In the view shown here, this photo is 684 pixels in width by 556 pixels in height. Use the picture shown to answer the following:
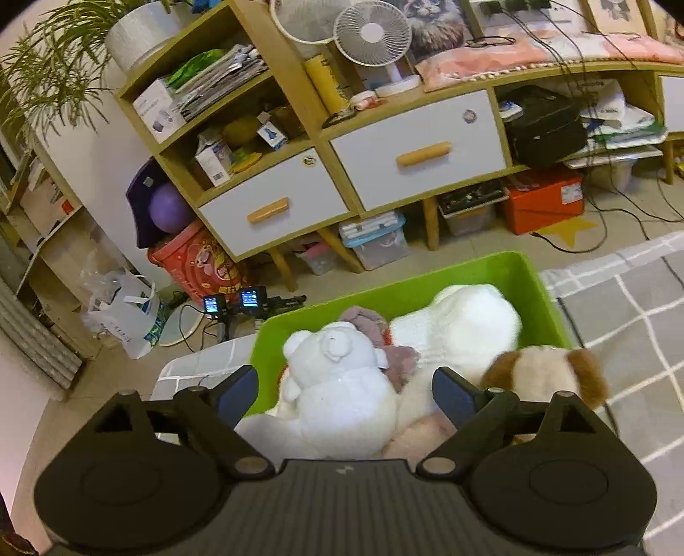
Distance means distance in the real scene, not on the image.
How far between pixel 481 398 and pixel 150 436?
0.097 metres

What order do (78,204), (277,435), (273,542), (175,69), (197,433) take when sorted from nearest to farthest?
(273,542)
(197,433)
(277,435)
(175,69)
(78,204)

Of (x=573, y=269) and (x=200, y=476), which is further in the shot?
(x=573, y=269)

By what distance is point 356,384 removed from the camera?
0.595ft

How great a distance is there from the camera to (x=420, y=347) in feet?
0.754

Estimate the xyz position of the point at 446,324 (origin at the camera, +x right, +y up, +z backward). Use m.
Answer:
(0.074, -0.020, -0.224)

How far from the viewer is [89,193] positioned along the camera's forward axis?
3.359 feet

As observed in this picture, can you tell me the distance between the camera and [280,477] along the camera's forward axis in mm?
52

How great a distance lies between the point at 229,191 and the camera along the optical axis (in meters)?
0.741

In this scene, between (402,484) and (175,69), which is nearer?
(402,484)

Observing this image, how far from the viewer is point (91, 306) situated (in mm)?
1129

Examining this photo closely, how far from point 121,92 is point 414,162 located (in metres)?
0.759

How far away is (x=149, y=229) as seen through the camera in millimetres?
891

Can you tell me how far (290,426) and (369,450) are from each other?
0.160 ft

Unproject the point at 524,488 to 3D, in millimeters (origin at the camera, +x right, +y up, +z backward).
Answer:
(32, -34, -43)

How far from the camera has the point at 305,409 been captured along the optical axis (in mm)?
181

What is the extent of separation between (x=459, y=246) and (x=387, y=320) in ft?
2.056

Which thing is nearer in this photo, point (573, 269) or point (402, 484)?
point (402, 484)

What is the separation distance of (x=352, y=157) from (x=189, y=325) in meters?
0.920

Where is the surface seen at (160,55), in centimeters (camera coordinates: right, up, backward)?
(-41.9, 55.0, -47.4)

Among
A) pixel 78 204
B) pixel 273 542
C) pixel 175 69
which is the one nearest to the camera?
pixel 273 542

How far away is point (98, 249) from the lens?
1.206 m

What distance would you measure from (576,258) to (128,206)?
1.587m
